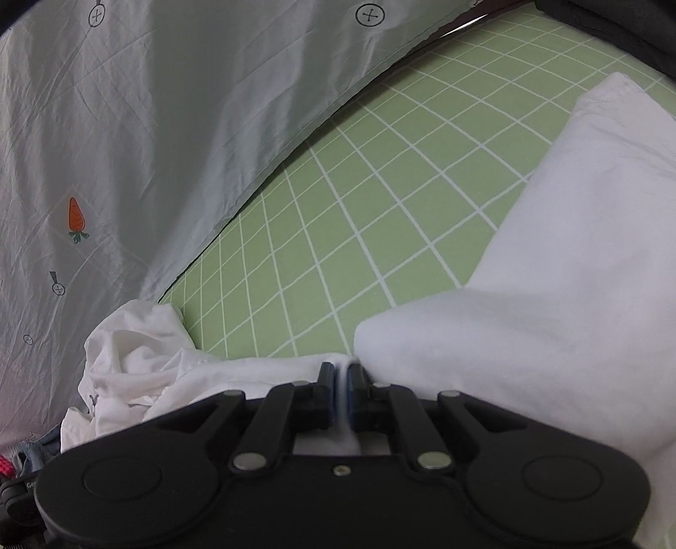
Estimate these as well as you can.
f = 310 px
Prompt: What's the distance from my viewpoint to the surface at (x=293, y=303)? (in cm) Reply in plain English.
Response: The z-distance from the camera to the surface at (x=293, y=303) is 23.8 centimeters.

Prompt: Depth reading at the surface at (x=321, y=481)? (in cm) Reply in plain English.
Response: The z-distance from the camera to the surface at (x=321, y=481) is 5.1 centimeters.

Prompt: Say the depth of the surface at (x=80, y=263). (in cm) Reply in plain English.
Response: The depth of the surface at (x=80, y=263) is 35.2 centimeters.

